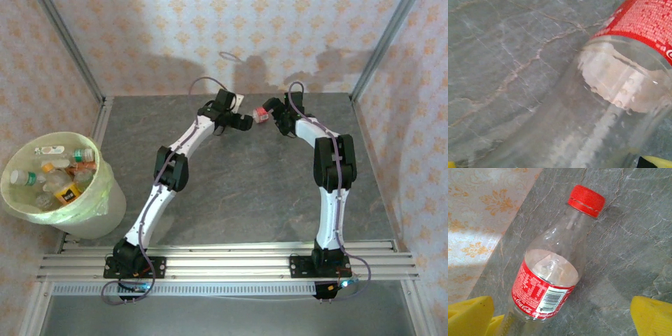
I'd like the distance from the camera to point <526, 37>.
14.9 cm
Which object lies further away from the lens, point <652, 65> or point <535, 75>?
point <535, 75>
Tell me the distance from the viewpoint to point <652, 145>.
14.7 cm
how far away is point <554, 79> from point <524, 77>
2.2 cm
